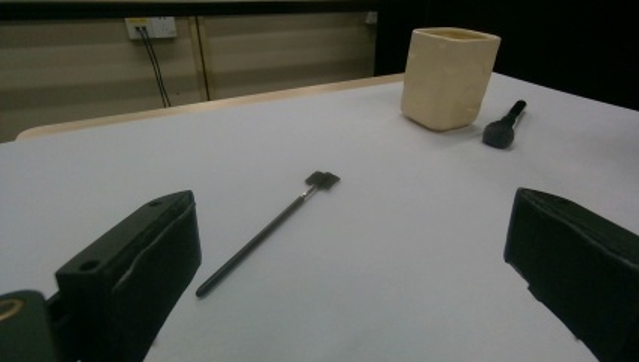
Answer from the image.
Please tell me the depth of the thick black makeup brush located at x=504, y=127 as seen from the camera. Somewhere near 37.2 centimetres.
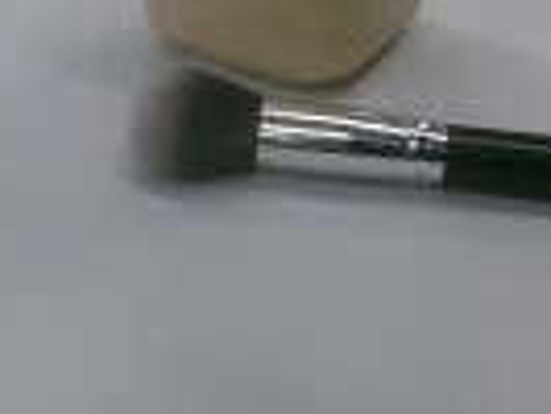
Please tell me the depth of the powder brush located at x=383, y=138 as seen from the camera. Somewhere near 25.5 centimetres.
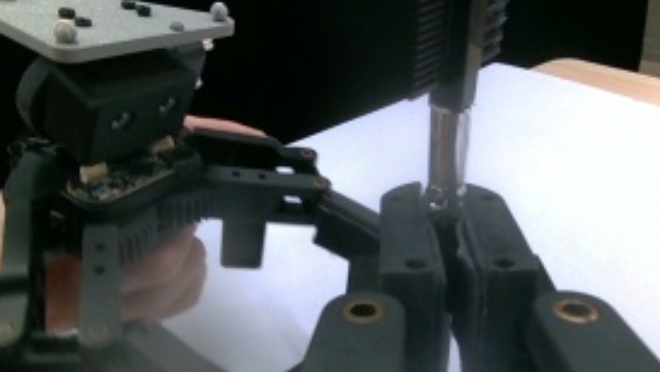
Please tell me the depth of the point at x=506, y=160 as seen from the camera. Somewhere near 40.5 centimetres.
